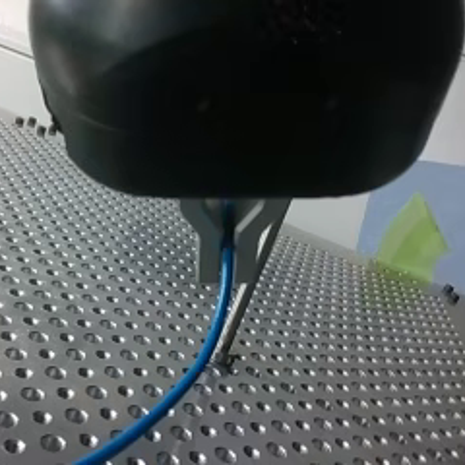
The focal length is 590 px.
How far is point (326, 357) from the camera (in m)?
0.372
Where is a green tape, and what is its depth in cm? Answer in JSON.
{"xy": [413, 247], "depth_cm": 68.3}
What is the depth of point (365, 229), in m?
0.986
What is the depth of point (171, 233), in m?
0.499
